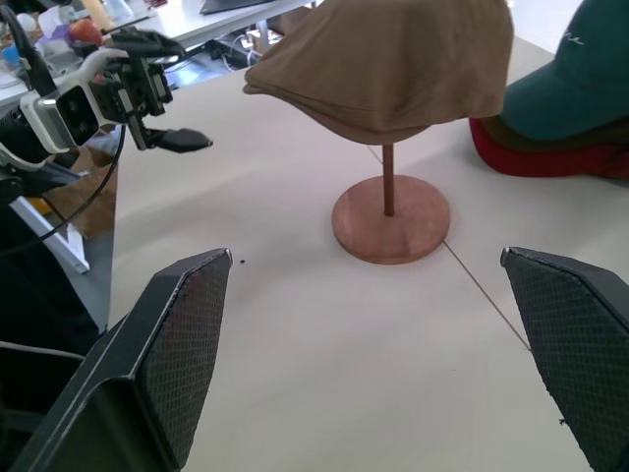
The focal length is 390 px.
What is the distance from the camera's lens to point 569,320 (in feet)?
0.248

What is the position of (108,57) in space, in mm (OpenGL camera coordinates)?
(-178, 157, -339)

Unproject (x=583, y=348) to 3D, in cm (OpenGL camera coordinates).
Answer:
(5.1, -2.1, -7.2)

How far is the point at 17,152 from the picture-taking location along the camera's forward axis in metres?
0.356

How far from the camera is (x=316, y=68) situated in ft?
0.959

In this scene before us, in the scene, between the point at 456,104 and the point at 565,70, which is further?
the point at 565,70

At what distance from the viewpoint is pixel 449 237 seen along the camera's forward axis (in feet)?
1.435

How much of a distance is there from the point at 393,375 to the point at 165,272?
30.3cm

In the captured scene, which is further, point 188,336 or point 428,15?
point 428,15

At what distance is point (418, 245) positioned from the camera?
427 millimetres

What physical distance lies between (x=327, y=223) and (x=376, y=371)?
196 mm

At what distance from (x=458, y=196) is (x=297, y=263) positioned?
8.52 inches

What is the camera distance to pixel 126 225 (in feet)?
1.777

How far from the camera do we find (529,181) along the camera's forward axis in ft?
1.564

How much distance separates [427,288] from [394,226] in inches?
3.43

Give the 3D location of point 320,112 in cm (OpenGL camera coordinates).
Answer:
(0.8, 9.5, -30.0)

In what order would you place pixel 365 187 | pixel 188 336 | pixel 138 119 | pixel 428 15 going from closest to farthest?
pixel 188 336 < pixel 428 15 < pixel 138 119 < pixel 365 187

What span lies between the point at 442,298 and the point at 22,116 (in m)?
0.422

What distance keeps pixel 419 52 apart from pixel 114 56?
26.0 cm

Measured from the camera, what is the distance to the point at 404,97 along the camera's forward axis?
286mm

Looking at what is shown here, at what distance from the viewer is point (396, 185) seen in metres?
0.494

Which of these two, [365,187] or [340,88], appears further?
[365,187]

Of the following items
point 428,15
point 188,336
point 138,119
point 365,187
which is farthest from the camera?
point 365,187
